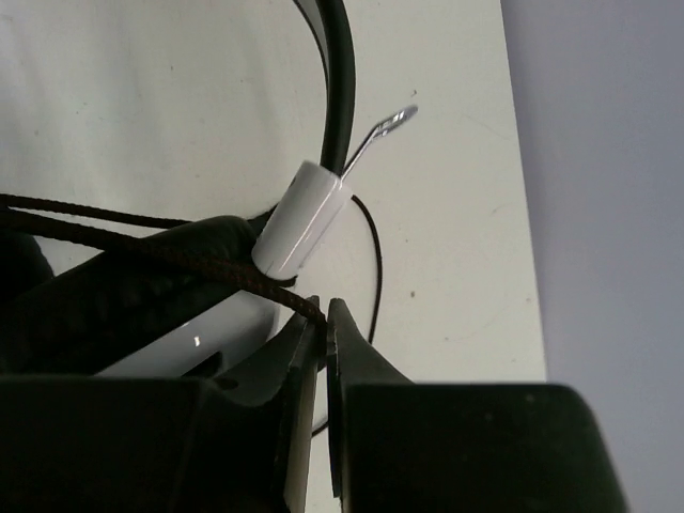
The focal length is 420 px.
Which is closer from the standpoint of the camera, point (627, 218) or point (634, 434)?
point (627, 218)

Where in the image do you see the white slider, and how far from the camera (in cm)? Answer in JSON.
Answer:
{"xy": [305, 214], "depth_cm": 12.0}

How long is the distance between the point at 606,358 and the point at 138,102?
1.842 ft

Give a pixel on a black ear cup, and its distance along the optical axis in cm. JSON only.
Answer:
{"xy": [129, 300], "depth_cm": 10.8}

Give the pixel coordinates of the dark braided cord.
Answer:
(161, 251)

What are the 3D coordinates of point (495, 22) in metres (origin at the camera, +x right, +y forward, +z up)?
(0.183, 0.495, 0.287)

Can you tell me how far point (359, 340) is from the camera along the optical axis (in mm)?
104

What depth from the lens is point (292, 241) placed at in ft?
0.401

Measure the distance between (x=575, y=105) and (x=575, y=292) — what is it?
0.222 m

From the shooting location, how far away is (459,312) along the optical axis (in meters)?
0.472

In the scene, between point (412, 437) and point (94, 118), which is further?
point (94, 118)

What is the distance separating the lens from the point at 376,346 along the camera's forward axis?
0.408 metres

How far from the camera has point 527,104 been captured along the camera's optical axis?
509mm

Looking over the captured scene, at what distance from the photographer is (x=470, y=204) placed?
0.479m

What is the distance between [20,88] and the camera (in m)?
0.252

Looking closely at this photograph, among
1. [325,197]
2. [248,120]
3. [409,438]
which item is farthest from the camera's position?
[248,120]

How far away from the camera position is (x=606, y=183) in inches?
18.07

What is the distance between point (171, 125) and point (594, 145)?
1.424 ft

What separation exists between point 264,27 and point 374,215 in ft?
0.609

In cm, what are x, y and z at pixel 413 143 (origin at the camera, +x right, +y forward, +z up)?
(7.2, 42.8, 12.2)
